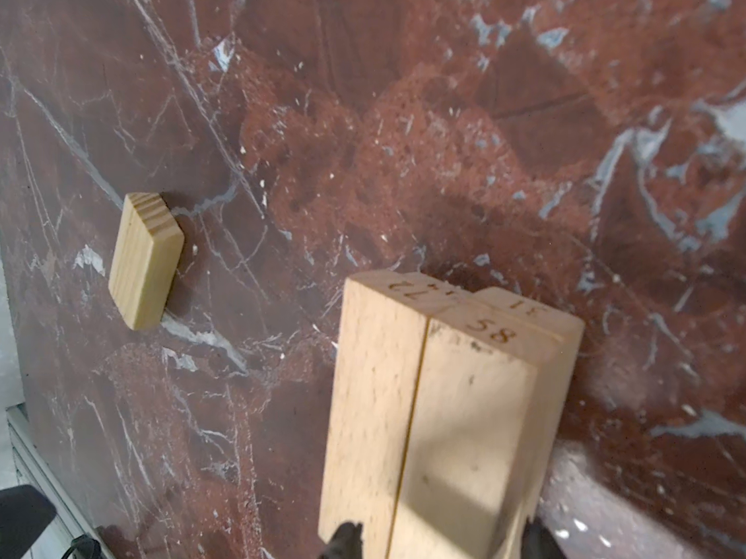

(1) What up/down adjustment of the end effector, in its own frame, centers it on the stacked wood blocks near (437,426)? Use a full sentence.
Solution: In the end effector frame, the vertical misalignment between the approach axis and the stacked wood blocks near (437,426) is 0.020 meters up.
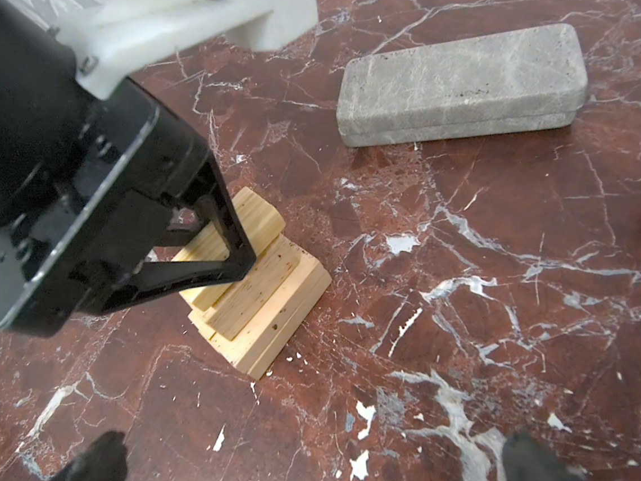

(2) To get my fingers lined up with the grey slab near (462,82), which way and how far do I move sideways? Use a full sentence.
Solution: In the left-right direction, the grey slab near (462,82) is displaced from the claw by 0.108 meters right.
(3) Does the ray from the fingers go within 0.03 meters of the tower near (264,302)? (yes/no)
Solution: no
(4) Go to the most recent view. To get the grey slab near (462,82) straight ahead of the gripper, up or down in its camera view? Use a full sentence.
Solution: To be aimed dead at the grey slab near (462,82), I should move in my camera view up.
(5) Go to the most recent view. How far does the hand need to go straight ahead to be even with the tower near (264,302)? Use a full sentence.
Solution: Along the gripper's pointing direction, the tower near (264,302) lies ahead of the fingertips by 0.122 meters.
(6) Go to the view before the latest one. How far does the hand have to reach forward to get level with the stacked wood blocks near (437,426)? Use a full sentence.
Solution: The remaining forward travel before the fingers are even with the stacked wood blocks near (437,426) is 0.011 meters.
